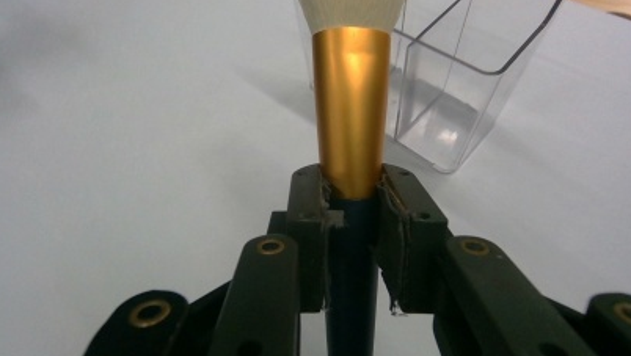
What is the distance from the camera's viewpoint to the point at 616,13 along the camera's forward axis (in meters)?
0.291

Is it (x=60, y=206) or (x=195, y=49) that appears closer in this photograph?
(x=60, y=206)

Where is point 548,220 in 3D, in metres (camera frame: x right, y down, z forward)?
(0.134, 0.024, 0.194)

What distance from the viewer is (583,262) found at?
0.593 feet

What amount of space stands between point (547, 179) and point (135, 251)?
10.20 inches

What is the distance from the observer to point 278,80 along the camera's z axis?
272 mm

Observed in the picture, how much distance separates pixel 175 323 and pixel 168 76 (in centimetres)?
27.9

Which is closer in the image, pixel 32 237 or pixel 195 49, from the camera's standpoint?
pixel 32 237

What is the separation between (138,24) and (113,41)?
29 mm

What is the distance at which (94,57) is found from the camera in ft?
1.030

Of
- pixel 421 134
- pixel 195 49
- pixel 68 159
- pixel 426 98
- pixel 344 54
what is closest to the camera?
pixel 344 54

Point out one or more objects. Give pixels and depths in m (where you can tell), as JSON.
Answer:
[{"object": "clear plastic organizer", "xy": [455, 93]}, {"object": "brush", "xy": [350, 107], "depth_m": 0.084}]

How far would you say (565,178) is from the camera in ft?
0.671

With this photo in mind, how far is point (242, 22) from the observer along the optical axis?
313mm

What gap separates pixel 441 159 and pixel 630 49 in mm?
176

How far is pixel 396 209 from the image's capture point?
8.1cm

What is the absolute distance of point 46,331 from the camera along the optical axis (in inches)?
7.82

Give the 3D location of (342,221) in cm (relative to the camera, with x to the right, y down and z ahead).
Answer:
(0.7, 1.2, 8.9)
